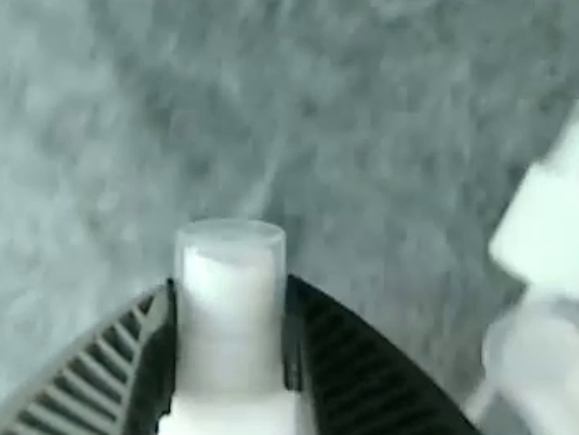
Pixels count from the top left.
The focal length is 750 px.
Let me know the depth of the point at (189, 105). Approx. 14.0 centimeters
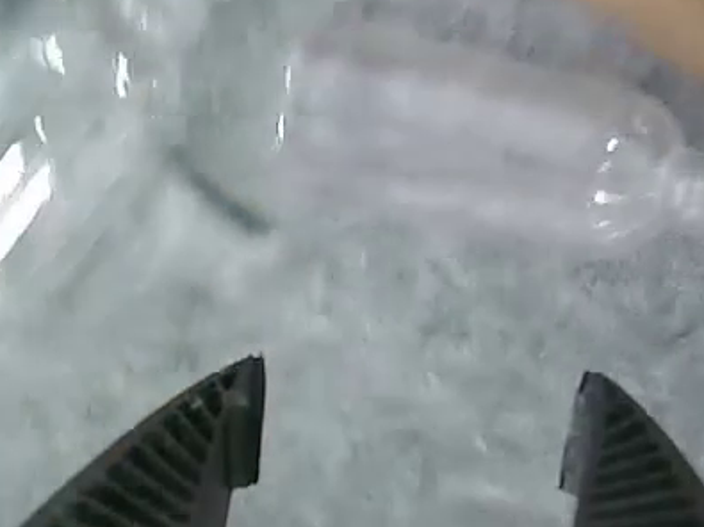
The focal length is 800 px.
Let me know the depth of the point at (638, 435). Approx. 11.5 centimeters
